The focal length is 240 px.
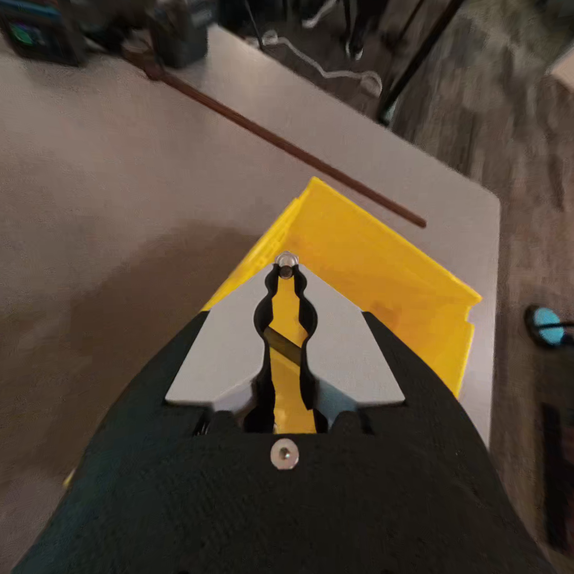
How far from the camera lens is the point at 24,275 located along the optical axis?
23.5 cm

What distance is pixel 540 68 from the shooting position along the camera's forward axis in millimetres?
2499

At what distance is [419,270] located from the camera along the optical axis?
0.256 metres

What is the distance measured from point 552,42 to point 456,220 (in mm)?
4630

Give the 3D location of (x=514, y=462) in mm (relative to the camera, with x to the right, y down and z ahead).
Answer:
(992, 765, 1051)

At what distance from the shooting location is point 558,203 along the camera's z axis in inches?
70.60

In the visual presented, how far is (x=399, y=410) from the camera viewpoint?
62 millimetres

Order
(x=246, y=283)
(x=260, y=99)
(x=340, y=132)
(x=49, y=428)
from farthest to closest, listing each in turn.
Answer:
1. (x=340, y=132)
2. (x=260, y=99)
3. (x=49, y=428)
4. (x=246, y=283)

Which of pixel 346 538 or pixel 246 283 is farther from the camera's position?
pixel 246 283

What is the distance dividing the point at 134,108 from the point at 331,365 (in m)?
0.423

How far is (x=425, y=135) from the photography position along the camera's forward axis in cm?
161.0

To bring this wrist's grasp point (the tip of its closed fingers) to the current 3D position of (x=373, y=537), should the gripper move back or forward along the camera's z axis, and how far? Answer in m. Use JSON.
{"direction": "back", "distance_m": 0.114}

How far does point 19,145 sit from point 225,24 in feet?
5.437

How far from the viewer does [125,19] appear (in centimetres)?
36.4

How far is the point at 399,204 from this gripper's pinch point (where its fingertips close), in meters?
0.341

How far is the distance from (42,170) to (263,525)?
1.279 ft

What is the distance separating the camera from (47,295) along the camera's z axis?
0.235 meters

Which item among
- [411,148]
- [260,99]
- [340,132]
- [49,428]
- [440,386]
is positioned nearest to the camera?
[440,386]

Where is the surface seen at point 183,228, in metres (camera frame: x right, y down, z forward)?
(-0.126, -0.071, 0.292)

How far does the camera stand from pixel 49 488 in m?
0.198

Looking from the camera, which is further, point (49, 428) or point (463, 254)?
point (463, 254)

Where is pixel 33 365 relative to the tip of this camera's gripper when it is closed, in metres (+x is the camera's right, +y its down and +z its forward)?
(-0.228, 0.084, 0.064)

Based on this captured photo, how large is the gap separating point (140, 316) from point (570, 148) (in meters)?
3.490

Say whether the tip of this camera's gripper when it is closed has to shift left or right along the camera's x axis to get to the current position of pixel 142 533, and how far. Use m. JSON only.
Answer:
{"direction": "left", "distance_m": 0.024}

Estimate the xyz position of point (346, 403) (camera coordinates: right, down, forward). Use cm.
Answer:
(1.6, 3.1, 6.5)

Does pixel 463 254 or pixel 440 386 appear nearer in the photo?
pixel 440 386

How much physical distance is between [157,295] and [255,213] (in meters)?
0.159
